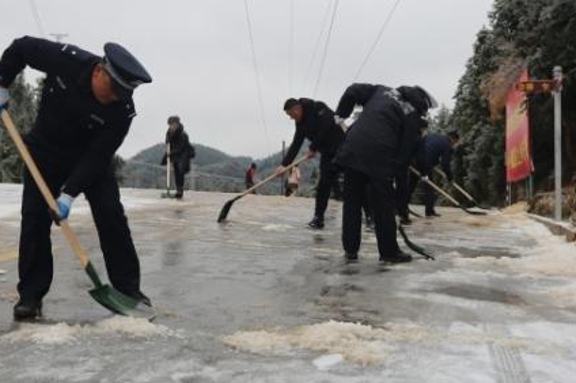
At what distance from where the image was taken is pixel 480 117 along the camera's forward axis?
85.5ft

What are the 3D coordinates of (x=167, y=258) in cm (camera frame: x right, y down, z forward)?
(-103, 58, 608)

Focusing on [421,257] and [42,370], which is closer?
[42,370]

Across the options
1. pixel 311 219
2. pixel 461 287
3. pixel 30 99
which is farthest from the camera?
pixel 30 99

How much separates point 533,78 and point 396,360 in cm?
1388

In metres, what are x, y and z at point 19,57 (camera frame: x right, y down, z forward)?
(-1.47, -0.73, 3.86)

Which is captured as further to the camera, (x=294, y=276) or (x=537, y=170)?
(x=537, y=170)

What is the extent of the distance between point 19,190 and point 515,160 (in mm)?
10363

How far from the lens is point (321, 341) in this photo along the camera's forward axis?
10.5 feet

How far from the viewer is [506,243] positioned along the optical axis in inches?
314

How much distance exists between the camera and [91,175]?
377cm

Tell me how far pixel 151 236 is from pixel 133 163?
2072 cm

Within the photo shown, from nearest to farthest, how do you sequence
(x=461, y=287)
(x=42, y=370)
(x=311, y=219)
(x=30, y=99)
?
(x=42, y=370)
(x=461, y=287)
(x=311, y=219)
(x=30, y=99)

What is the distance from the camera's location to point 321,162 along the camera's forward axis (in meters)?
9.01

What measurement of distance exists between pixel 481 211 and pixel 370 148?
842 cm

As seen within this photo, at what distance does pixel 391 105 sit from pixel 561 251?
8.02ft

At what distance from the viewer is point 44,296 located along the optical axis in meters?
4.12

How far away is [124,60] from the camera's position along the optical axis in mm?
3638

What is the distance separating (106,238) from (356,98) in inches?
126

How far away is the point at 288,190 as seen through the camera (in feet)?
78.5

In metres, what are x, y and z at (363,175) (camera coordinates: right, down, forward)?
(0.68, -0.14, 6.29)

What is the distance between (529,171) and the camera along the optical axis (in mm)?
12892

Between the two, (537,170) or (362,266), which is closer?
(362,266)
